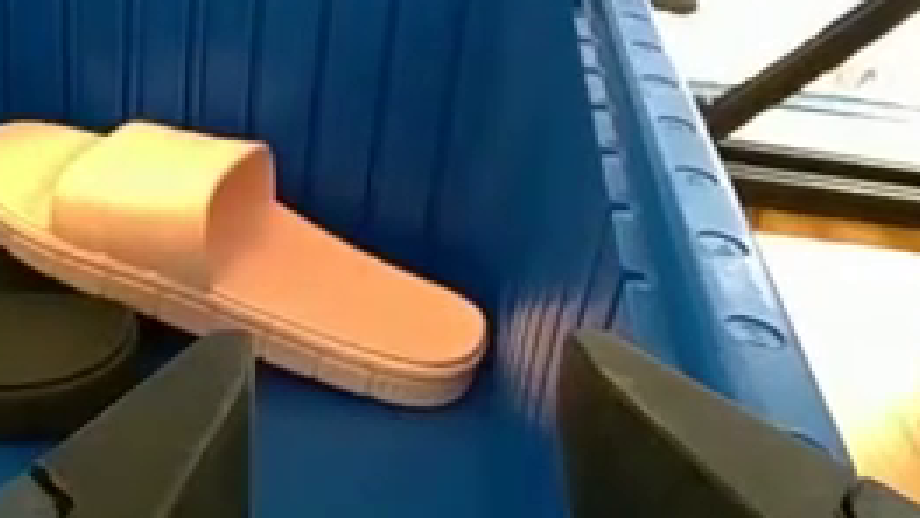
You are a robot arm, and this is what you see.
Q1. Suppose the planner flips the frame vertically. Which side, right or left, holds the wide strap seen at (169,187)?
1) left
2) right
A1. 1

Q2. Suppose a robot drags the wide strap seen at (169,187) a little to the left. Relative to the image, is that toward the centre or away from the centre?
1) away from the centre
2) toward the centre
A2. 1

